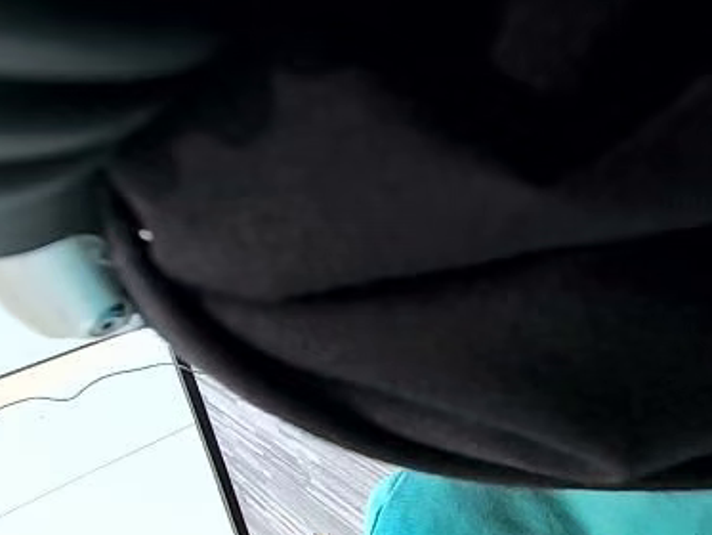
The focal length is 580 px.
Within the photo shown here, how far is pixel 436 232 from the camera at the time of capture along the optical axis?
0.067m

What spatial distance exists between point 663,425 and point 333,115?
57mm

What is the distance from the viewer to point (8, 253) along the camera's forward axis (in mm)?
79

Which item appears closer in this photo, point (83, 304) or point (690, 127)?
point (690, 127)

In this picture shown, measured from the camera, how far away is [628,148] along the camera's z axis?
65mm

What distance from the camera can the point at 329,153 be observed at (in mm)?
68

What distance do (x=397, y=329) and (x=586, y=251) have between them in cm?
2.5

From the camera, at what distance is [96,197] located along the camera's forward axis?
0.076 m

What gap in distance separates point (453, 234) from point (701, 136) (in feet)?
0.100

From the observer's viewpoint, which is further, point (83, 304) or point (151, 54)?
point (83, 304)

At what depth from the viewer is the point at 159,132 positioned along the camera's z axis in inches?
2.78

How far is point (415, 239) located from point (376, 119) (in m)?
0.014

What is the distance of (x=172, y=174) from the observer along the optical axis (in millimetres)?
71

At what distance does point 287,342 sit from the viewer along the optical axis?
0.075 meters

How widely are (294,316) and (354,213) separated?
1.6cm

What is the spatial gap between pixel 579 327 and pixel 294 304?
3.5 cm

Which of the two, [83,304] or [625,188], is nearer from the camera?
[625,188]

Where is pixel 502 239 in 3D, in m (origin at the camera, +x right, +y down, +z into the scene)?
(0.017, -0.003, 0.067)

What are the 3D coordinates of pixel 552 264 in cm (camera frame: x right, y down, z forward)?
(2.4, 0.0, 6.9)

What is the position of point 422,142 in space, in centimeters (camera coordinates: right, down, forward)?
(0.7, -1.4, 6.4)

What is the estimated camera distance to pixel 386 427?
8.0 cm
